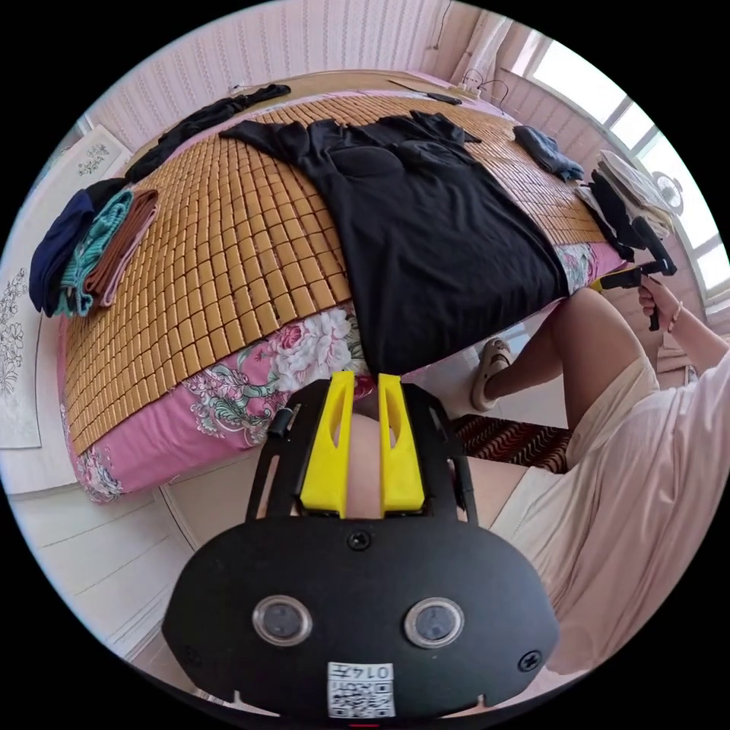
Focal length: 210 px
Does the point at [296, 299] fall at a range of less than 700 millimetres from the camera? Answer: yes
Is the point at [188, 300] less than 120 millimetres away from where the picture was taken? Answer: no
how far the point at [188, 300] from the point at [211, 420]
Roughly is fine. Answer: approx. 206 millimetres
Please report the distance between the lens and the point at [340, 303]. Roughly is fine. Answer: approx. 287 millimetres
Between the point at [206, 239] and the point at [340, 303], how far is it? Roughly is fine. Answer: approx. 303 millimetres
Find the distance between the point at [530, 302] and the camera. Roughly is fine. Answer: approx. 308 millimetres
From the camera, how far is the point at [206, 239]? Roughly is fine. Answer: approx. 285 millimetres
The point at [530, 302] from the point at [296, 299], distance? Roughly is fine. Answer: approx. 393 millimetres
